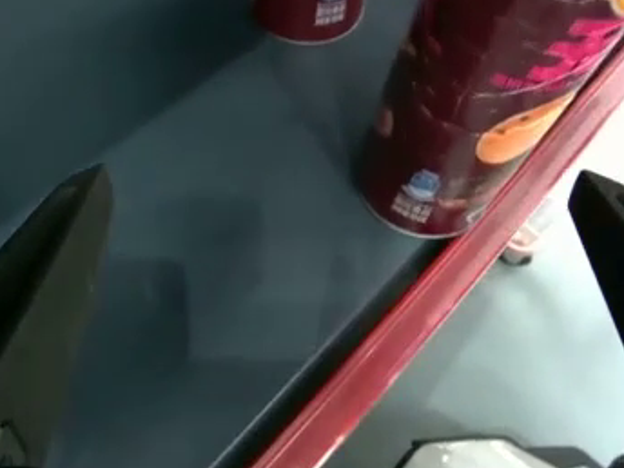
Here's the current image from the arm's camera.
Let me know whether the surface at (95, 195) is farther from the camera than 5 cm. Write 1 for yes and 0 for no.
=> 1
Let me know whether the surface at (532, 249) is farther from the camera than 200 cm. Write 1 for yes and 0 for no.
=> 0
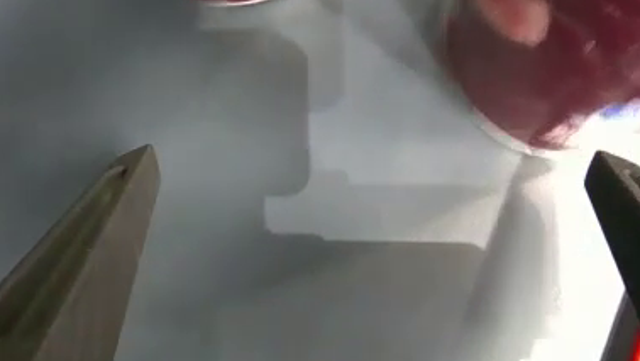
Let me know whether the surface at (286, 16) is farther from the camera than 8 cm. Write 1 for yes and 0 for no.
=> 1
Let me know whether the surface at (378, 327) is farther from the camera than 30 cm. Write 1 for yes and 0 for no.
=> 0
